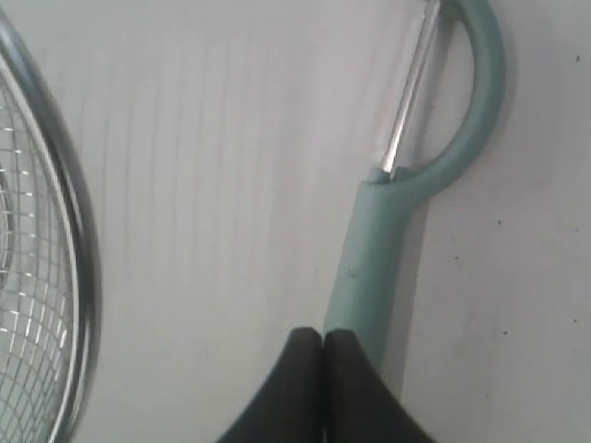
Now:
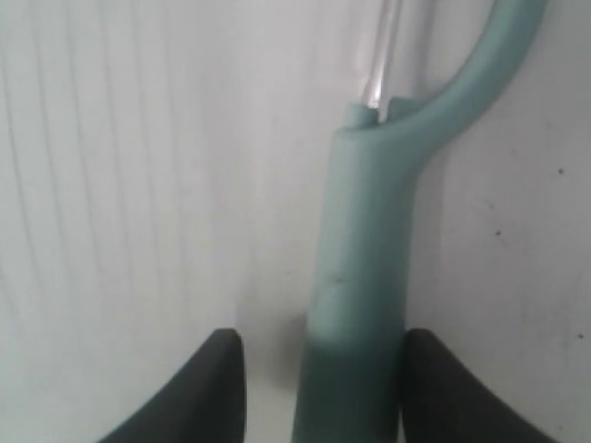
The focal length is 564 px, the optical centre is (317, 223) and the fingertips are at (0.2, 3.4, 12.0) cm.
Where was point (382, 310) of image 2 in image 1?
[378, 303]
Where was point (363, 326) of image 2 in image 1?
[364, 313]
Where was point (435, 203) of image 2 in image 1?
[418, 236]
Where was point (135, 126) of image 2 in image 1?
[234, 164]
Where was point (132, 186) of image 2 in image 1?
[225, 202]
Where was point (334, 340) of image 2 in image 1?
[346, 319]
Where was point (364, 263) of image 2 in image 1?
[369, 271]
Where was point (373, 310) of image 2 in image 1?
[372, 304]
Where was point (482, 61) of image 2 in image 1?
[456, 150]
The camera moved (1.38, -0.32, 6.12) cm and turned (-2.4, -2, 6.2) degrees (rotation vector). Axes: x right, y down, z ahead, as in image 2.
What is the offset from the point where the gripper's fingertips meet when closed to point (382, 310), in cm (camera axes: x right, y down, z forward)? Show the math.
In image 1: (378, 303)
Lens distortion: small
Corrected for the turn = (378, 303) rotated by (2.4, 2, -6.2) degrees = (405, 271)
Disparity in y = 271 − 310 = -39 px
Pixels from centre = 271 − 223 = 48 px
Depth = (focal length × move down − pixels from centre × move ahead) / disparity = (564 × (-0.32) − 48 × 6.12) / (-39) = (-180.48 − 293.76) / (-39) = -474.24 / (-39) = 12.2 cm
Right of the camera = (x − centre x) × depth / focal length = (382 − 317) × 12.2 / 564 = 1.4 cm
Down from the camera = (y − centre y) × depth / focal length = (310 − 223) × 12.2 / 564 = 1.9 cm
From the fingertips = (right, down, depth) − fingertips = (1.4, 1.9, 12.2) − (0.2, 3.4, 12.0) = (1.2, -1.5, 0.2) cm
Between the fingers? maybe
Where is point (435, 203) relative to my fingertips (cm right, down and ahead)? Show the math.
In image 1: (418, 236)
Lens distortion: small
Corrected for the turn = (418, 236) rotated by (2.4, 2, -6.2) degrees = (438, 200)
Disparity in x = 438 − 435 = 3 px, too small to triangulate
Depth ≈ 11.7 cm
Right of the camera = (x − centre x) × depth / focal length = (435 − 317) × 11.7 / 564 = 2.4 cm
Down from the camera = (y − centre y) × depth / focal length = (203 − 223) × 11.7 / 564 = -0.4 cm
From the fingertips = (right, down, depth) − fingertips = (2.4, -0.4, 11.7) − (0.2, 3.4, 12.0) = (2.2, -3.8, -0.3) cm
Between the fingers? no
